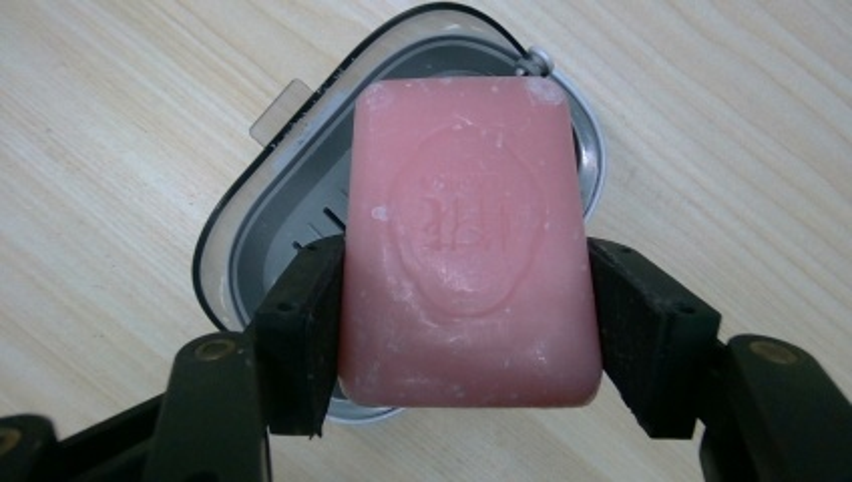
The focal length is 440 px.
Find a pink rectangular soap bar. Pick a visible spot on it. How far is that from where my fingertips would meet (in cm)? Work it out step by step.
Where the fingertips would meet: at (459, 266), depth ≈ 11.2 cm
Pink rectangular soap bar: at (469, 326), depth ≈ 8.4 cm
Forward = object depth - fingertip depth = 8.4 - 11.2 = -2.8 cm
Right of the fingertips ≈ 0.0 cm
Down from the fingertips ≈ 1.0 cm
Distance = √(forward² + right² + down²) = √((-2.8)² + 0.0² + 1.0²) = 3.0 cm
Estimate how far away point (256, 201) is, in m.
0.15
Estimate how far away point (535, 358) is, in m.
0.08
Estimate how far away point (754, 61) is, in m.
0.18
